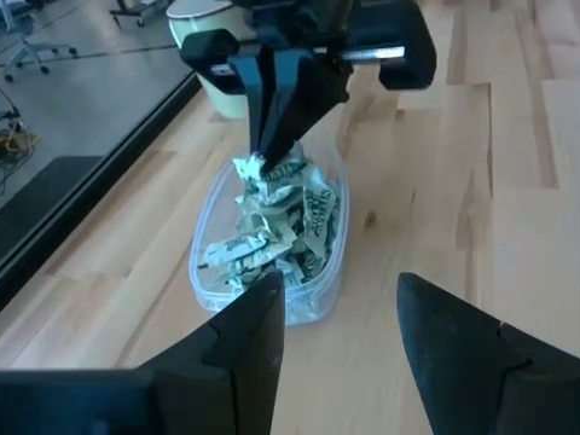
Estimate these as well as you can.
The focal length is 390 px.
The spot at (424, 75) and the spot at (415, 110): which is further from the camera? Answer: spot at (415, 110)
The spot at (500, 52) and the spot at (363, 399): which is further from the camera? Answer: spot at (500, 52)
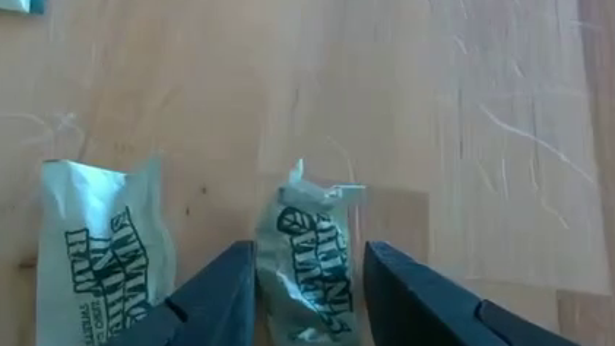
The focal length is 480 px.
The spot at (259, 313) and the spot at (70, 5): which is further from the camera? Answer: spot at (70, 5)
